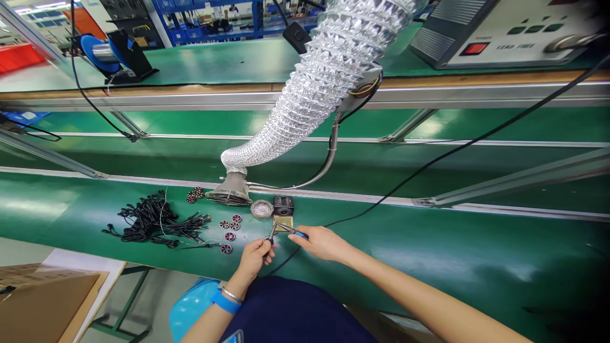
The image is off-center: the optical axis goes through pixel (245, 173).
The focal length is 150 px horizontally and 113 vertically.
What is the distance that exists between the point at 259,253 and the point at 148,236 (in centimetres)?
47.6

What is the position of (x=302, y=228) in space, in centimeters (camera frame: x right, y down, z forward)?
(13.6, 17.3, 36.1)

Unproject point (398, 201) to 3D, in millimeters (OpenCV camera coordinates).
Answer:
(618, 146, 610)

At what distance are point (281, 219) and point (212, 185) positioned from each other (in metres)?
0.36

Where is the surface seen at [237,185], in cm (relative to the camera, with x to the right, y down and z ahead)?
(-3.0, 6.0, 56.9)

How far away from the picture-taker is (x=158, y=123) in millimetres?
1102

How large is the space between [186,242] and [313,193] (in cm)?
55.2

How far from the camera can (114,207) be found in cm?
70.8

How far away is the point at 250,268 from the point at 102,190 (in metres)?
0.91

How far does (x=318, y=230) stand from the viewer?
0.33m

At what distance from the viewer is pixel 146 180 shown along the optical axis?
0.81 m

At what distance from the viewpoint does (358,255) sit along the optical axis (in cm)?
27.1

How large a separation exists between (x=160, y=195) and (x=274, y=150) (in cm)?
61.8

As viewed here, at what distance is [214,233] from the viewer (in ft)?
1.87

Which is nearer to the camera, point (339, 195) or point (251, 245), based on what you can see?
point (251, 245)

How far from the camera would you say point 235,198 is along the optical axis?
0.51 m

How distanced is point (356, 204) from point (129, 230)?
0.93m

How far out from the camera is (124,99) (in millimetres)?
330

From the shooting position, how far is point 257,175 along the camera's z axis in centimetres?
113.3
